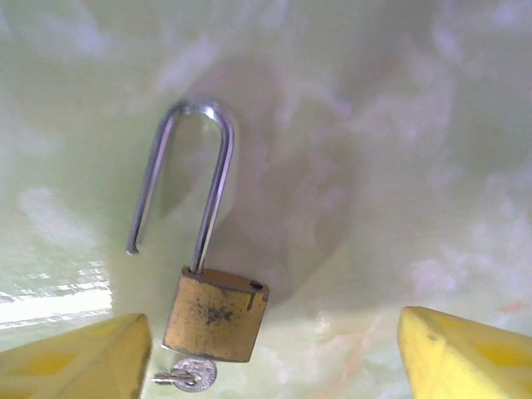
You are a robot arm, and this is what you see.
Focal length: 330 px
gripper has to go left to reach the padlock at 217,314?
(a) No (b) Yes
b
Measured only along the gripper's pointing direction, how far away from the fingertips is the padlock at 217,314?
1.1 centimetres
